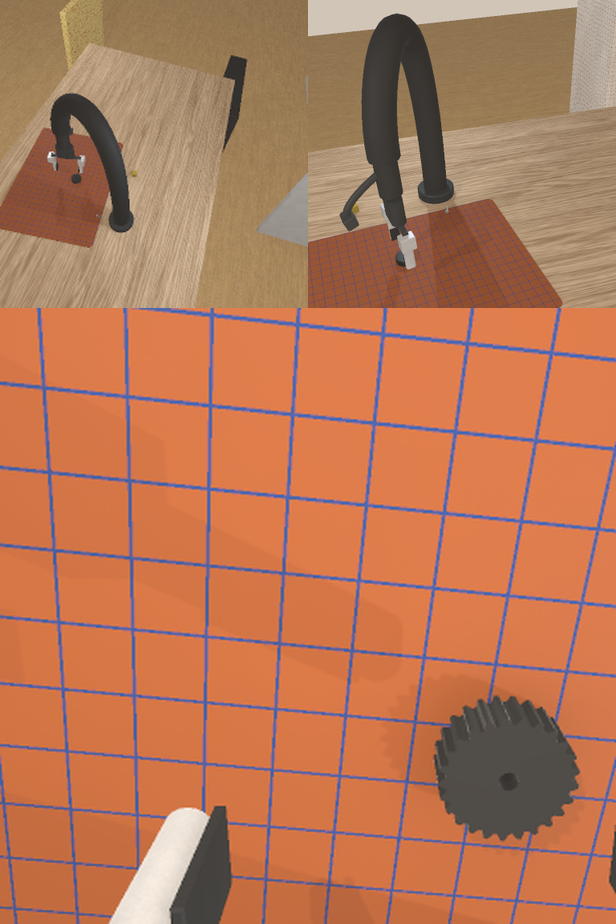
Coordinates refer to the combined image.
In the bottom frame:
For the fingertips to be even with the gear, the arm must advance 4 cm.
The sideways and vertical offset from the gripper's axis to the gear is 2 cm to the right and 0 cm up.
